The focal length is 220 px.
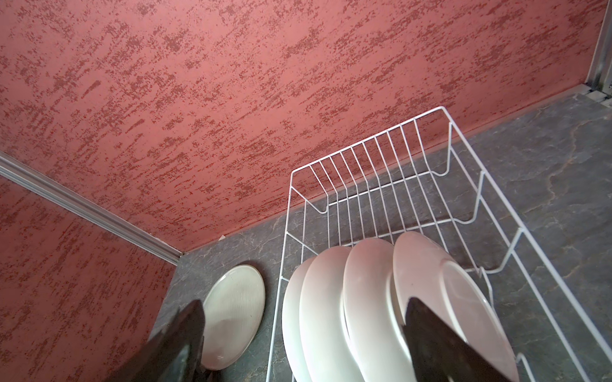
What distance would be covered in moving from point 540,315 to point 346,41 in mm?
451

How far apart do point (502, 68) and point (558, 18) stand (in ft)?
0.283

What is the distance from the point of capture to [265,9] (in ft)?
1.117

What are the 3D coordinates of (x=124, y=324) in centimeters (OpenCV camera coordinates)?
(-53.0, 36.3, 64.2)

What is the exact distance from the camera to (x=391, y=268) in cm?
27.0

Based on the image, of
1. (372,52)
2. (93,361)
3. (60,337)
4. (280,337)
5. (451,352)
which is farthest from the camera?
(93,361)

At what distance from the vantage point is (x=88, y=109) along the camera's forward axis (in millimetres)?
444

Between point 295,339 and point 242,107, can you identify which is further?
point 242,107

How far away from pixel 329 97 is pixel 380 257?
0.301 metres

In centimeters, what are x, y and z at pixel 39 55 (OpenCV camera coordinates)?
(-46.7, -22.1, 37.5)

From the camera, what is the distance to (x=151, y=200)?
0.638 metres

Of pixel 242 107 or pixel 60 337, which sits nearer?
pixel 242 107

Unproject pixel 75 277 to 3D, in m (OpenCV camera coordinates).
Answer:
(-0.616, 0.216, 0.585)

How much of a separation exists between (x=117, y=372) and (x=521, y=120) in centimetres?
63.0

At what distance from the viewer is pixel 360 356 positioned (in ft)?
0.666

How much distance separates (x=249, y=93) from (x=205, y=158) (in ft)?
0.657

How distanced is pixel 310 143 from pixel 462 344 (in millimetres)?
468

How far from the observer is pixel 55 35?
356mm

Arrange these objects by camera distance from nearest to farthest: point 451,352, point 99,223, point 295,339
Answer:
point 451,352, point 295,339, point 99,223

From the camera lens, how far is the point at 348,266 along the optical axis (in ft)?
0.841

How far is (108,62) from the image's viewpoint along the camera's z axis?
384mm

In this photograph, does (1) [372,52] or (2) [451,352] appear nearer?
(2) [451,352]

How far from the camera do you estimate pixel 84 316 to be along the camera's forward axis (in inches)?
22.64
